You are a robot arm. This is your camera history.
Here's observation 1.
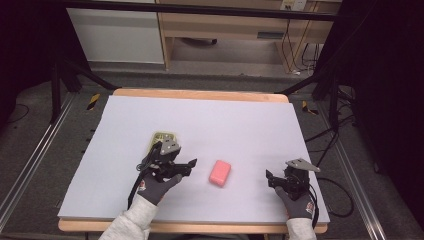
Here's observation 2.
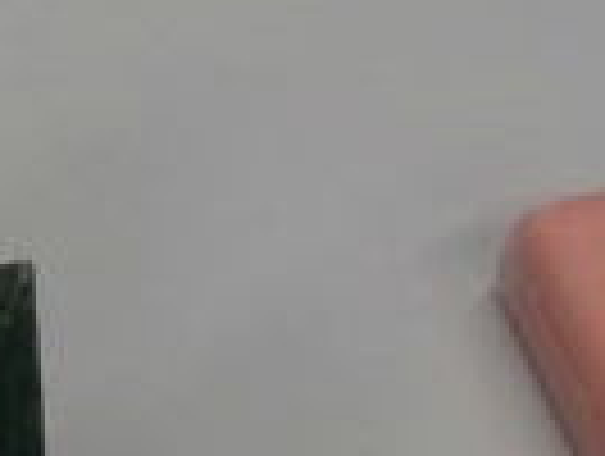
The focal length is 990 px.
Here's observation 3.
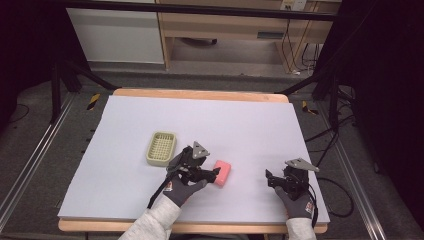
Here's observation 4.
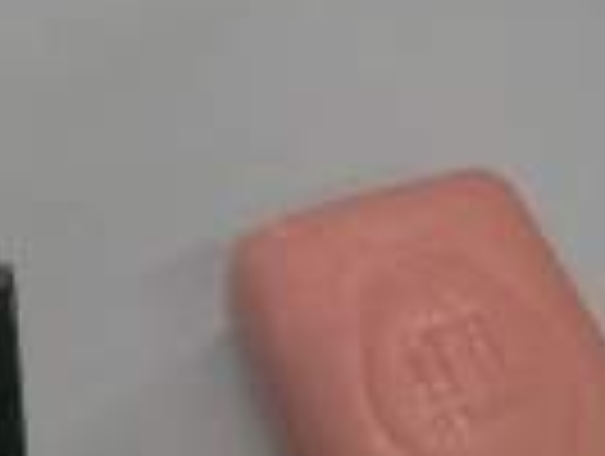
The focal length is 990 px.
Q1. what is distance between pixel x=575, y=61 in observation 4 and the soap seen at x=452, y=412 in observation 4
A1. About 112 millimeters, straight-line.

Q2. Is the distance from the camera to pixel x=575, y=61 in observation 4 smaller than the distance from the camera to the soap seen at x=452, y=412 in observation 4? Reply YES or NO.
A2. NO

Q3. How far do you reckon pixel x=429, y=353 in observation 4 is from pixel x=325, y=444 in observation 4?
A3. Close to 21 millimeters.

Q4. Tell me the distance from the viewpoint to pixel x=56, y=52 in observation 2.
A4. Maybe 272 millimeters.

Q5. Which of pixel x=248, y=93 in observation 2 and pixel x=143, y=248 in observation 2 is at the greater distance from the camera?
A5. Pixel x=248, y=93 in observation 2 sits farther back.

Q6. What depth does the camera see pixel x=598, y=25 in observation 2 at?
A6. Roughly 301 millimeters.

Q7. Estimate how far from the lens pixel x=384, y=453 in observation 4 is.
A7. Maybe 142 millimeters.

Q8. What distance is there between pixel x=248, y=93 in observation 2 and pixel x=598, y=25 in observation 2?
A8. Just about 109 millimeters.

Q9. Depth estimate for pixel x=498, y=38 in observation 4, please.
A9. I'd estimate 230 millimeters.

